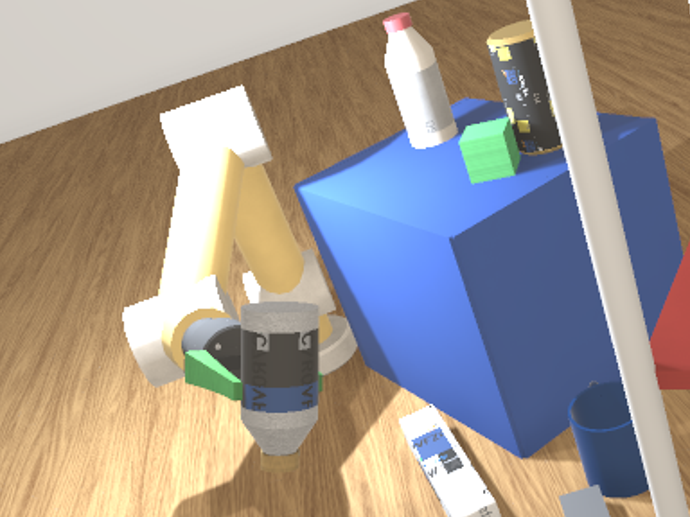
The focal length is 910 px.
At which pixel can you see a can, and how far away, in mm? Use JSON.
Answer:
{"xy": [523, 88], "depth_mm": 880}

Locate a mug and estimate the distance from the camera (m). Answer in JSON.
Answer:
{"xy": [608, 447], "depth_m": 0.781}

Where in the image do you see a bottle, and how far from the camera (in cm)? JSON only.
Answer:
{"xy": [417, 85], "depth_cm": 102.0}

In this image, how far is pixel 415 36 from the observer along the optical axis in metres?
1.016

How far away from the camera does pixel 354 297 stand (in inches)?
42.98

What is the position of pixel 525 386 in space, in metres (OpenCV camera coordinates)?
(0.178, 0.127, 0.882)

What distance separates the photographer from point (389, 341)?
1.067m

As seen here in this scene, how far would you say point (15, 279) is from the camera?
2022mm

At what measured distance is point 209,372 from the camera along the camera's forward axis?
29.12 inches

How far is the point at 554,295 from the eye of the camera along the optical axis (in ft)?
2.871

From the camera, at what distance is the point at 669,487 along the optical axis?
507mm

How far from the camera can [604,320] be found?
0.916 meters
